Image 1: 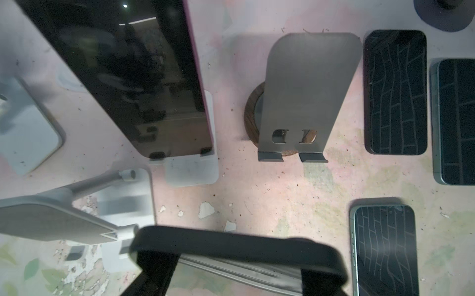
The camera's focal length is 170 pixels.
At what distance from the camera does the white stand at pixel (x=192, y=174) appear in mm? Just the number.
201
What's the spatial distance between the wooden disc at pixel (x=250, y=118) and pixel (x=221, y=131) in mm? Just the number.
39
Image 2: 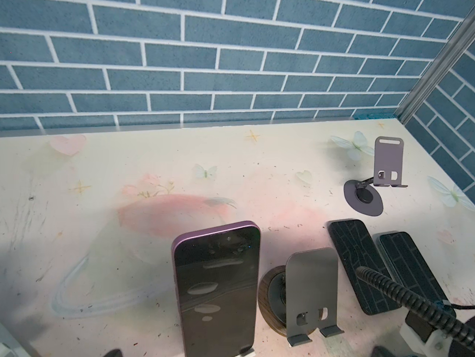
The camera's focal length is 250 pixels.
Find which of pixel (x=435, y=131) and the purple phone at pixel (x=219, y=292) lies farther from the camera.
pixel (x=435, y=131)
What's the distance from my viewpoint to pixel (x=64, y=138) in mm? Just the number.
432
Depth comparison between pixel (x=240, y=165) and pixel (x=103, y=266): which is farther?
pixel (x=240, y=165)
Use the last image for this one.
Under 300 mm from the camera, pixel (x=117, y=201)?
No.
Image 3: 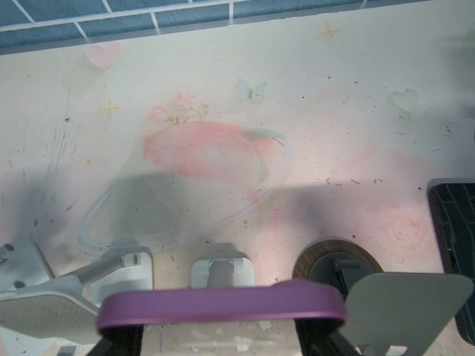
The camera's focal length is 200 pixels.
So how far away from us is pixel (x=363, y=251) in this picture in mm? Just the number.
217
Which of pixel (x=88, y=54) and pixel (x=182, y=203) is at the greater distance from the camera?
pixel (x=88, y=54)
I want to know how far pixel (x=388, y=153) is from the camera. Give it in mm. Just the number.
256
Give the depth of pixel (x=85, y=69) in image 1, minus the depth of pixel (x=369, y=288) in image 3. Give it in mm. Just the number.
-33
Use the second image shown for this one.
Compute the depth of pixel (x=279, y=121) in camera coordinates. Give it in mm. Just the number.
611
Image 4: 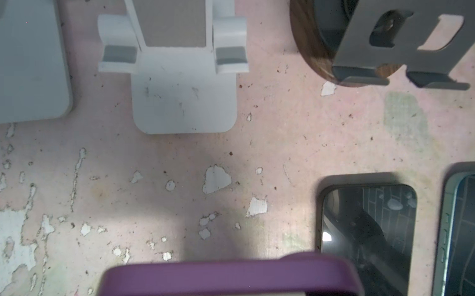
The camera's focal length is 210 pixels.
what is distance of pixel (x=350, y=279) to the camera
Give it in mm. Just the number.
62
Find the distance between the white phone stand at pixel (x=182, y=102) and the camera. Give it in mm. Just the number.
134
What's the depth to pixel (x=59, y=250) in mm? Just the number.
134
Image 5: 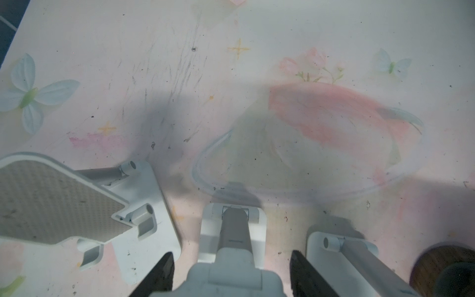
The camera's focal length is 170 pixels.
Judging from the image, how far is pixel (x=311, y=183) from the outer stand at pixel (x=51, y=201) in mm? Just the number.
214
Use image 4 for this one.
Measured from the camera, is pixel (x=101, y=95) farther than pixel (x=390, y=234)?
No.
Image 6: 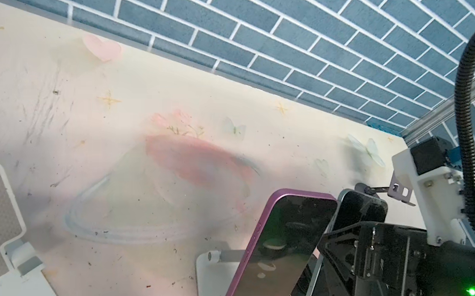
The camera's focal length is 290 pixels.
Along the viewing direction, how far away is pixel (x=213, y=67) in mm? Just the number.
562
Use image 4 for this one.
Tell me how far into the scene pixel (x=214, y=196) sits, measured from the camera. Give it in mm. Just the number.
147
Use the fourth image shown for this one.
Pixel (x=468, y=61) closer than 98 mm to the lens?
No.
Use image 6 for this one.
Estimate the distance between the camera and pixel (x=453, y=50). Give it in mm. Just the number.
600
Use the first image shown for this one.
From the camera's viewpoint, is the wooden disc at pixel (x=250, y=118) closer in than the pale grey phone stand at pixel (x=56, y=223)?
No.
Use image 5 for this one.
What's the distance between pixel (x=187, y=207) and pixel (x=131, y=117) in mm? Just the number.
128
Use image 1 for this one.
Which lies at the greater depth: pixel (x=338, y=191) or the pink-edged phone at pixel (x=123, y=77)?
pixel (x=338, y=191)
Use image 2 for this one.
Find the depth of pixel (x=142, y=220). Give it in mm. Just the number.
364
